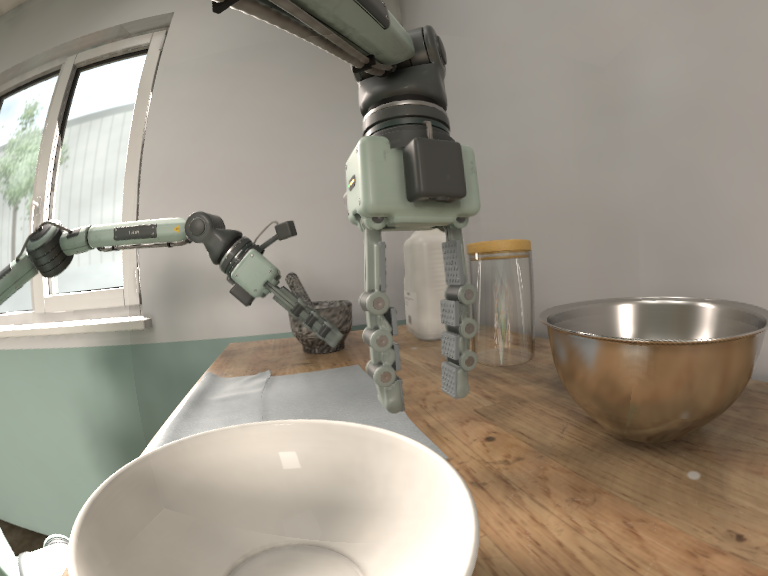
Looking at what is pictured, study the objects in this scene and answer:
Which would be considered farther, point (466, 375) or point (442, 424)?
point (442, 424)

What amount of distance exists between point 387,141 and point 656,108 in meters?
0.413

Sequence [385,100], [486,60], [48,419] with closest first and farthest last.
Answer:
[385,100], [486,60], [48,419]

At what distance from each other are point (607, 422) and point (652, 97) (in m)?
0.429

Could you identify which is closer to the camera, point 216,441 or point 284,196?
point 216,441

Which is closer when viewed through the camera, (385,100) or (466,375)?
(385,100)

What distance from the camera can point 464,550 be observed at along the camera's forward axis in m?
0.071

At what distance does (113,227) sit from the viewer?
38.9 centimetres

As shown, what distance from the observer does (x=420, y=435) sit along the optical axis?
0.265 meters

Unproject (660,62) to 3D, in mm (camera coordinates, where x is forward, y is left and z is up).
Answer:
(250, -378, 308)

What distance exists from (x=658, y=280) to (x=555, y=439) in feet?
0.965

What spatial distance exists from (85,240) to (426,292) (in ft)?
2.105

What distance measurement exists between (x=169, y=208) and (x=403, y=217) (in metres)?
0.930

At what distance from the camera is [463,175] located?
180 mm

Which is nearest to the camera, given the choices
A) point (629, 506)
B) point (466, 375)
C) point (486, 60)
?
point (629, 506)

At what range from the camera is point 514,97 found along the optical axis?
1.849ft

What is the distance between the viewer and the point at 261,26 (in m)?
0.863

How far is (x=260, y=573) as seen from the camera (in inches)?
4.15

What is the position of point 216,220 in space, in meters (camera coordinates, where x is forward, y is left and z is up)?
(0.431, 0.248, 0.100)

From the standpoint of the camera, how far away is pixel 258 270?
16.53 inches

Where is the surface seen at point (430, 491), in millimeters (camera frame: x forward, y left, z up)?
(118, -20, -86)

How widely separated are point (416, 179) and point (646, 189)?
392 millimetres

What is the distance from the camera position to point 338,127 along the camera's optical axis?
0.966 m
